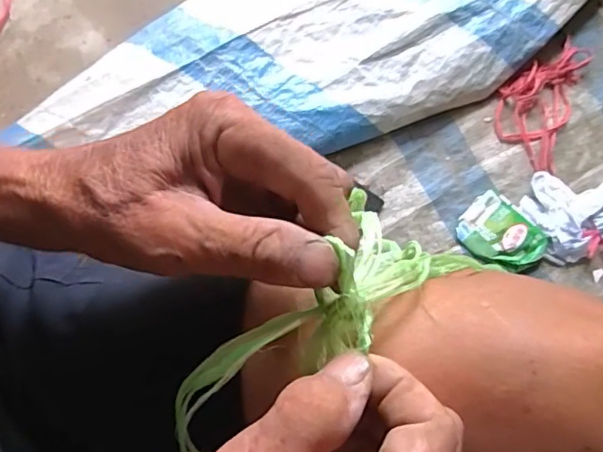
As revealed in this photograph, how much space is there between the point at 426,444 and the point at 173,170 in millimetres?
137

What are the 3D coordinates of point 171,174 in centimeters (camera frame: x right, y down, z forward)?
(-5.0, -2.0, 20.9)

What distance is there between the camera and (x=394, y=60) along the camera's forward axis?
0.80m

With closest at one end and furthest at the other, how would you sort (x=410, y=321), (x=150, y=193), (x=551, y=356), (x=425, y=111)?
1. (x=150, y=193)
2. (x=551, y=356)
3. (x=410, y=321)
4. (x=425, y=111)

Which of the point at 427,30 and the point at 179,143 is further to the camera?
the point at 427,30

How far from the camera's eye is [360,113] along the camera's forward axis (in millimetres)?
774

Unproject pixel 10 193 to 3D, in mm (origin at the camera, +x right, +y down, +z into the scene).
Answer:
(-118, -13, 217)

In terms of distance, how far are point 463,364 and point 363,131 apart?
1.949ft

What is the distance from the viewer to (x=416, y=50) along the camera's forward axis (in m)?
0.80

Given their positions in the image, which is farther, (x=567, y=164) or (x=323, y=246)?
(x=567, y=164)

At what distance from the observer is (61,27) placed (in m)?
0.89

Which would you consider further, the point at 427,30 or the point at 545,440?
the point at 427,30

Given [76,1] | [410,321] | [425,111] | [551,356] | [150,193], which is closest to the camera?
[150,193]

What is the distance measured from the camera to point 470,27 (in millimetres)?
809

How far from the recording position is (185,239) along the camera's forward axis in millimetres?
196

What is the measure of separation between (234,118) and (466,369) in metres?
0.14

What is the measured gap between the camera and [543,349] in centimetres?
22.7

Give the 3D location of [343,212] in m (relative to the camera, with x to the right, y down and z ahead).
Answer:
(0.016, -0.005, 0.210)

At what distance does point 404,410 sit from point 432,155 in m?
0.67

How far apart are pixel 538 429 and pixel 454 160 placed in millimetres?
637

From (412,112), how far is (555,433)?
24.58 inches

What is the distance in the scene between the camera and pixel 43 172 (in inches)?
8.61

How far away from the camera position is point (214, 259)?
0.20 meters
